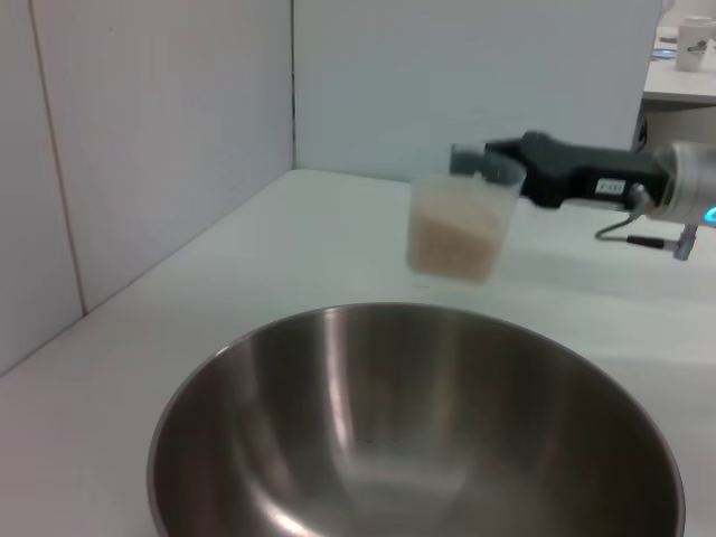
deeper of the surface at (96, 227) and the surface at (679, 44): The surface at (679, 44)
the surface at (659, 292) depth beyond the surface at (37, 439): 180 millimetres
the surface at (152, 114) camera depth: 585 millimetres
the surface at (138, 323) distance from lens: 544 millimetres
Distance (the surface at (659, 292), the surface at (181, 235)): 443 millimetres
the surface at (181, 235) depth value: 663 millimetres
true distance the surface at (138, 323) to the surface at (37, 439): 135 millimetres
